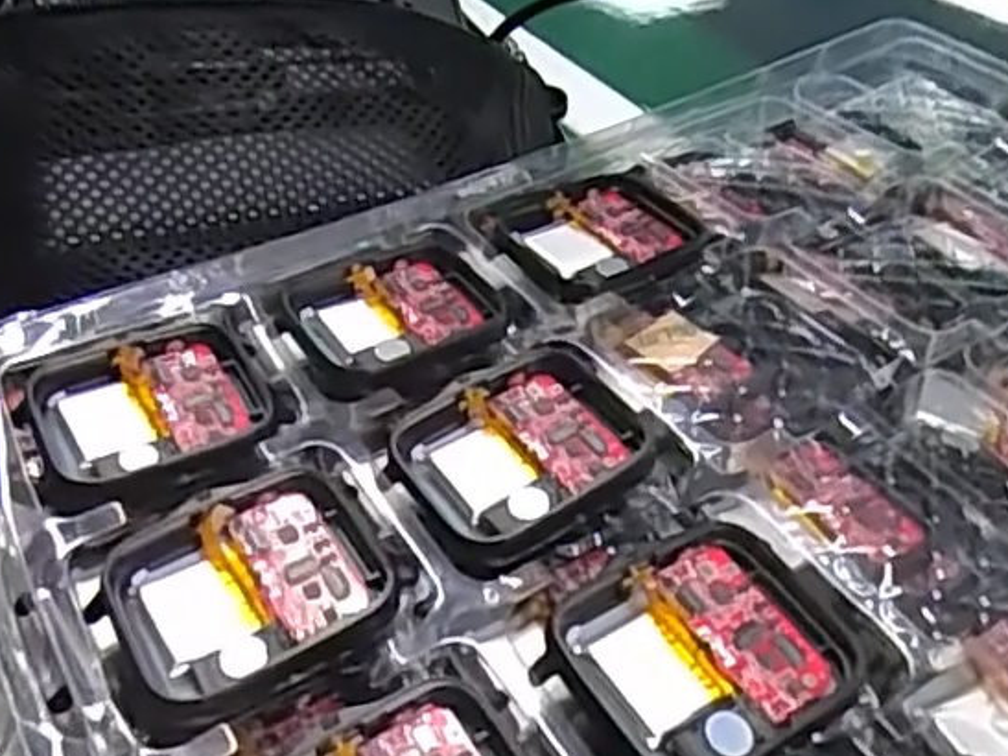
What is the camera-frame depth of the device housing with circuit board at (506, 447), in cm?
21.2
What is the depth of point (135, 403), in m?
0.220
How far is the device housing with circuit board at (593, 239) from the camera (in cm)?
27.1
